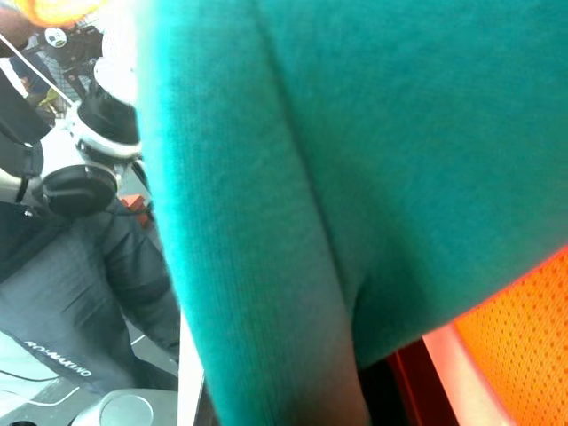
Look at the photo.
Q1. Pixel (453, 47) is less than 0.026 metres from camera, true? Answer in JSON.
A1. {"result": false}

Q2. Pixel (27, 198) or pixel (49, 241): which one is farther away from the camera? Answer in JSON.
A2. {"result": "pixel (49, 241)"}

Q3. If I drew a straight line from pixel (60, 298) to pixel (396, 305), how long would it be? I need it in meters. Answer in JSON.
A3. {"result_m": 0.70}

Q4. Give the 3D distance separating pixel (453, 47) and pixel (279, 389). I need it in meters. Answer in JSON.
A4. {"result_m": 0.06}

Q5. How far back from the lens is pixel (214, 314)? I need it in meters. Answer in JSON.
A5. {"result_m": 0.05}

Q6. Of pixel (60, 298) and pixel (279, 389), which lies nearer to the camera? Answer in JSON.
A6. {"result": "pixel (279, 389)"}

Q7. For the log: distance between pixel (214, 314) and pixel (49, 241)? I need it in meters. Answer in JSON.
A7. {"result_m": 0.64}

